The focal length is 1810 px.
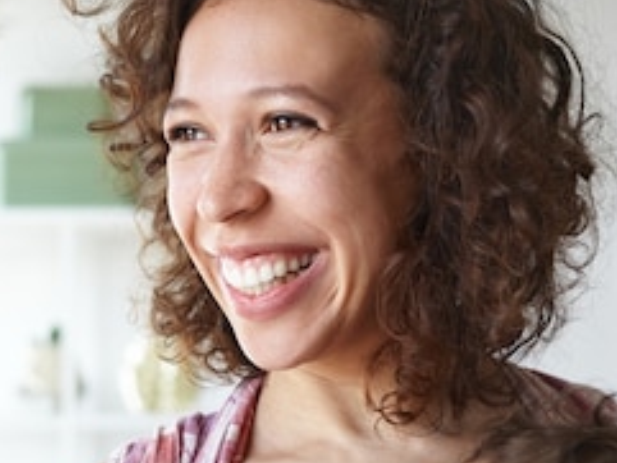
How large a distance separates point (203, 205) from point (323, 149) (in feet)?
0.29

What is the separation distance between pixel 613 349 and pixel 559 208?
2.91 meters

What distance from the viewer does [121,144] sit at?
148 cm

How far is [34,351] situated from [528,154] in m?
2.71

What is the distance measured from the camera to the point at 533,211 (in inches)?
51.0

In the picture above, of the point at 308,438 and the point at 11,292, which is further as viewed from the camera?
the point at 11,292

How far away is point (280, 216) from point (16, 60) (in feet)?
9.86

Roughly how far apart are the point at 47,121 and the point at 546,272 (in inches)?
103

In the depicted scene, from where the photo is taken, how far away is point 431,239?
4.23 ft

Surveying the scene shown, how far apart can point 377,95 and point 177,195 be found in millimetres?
153

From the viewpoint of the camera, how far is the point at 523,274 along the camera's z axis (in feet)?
4.27

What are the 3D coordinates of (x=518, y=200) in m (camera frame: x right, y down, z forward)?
(0.15, -0.02, 1.29)

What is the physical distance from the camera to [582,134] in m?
1.49

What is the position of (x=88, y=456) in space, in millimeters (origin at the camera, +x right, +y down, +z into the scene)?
(-491, 503, 4013)

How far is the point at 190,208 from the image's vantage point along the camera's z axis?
1.24 metres

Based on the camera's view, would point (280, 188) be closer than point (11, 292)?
Yes

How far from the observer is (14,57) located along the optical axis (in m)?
4.12

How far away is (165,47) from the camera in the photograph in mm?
1374

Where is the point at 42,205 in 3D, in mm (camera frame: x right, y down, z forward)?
(-562, -54, 3807)

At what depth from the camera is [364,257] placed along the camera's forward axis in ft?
4.04
